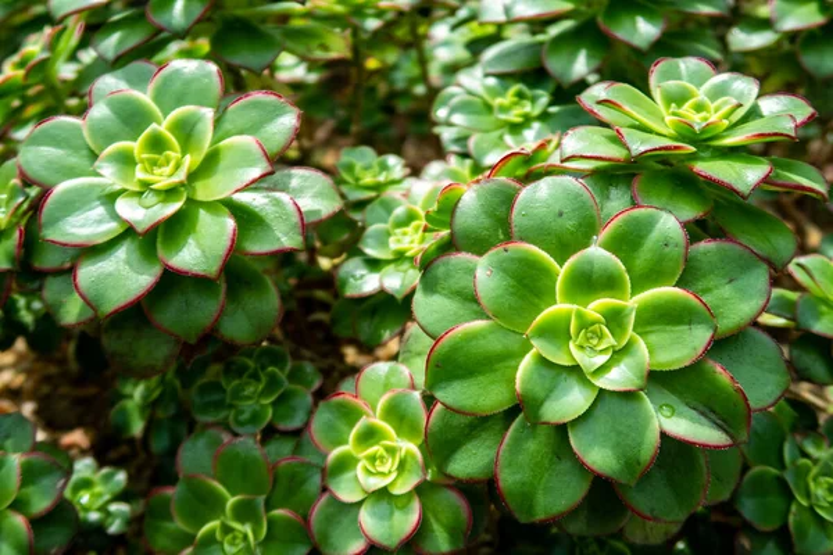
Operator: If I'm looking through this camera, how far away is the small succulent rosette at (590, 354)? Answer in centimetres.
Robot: 36.9
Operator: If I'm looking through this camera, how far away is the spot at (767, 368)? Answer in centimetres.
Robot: 37.7
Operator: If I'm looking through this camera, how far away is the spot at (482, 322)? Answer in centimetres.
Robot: 37.9
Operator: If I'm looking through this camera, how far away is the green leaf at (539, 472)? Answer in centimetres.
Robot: 37.0
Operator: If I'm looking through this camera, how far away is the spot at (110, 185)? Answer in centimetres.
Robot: 42.4
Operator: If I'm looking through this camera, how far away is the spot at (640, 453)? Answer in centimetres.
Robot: 35.6
